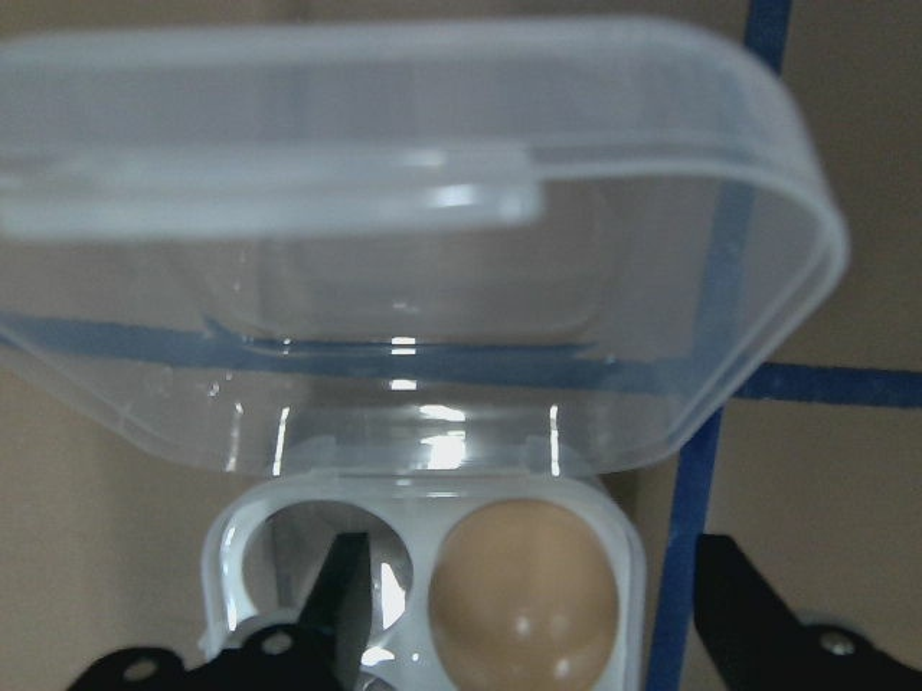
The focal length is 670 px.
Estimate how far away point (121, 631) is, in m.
0.199
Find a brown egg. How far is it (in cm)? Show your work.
Pixel: (526, 596)
Edge pixels: (430, 595), (617, 595)
Apparent size = 617 − 430 = 187 px
Real size ≈ 4.0 cm
Distance from the camera = focal length × real size ÷ apparent size = 670 × 4.0 ÷ 187 = 14.3 cm
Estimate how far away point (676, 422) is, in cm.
18.0
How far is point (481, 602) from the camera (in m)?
0.136
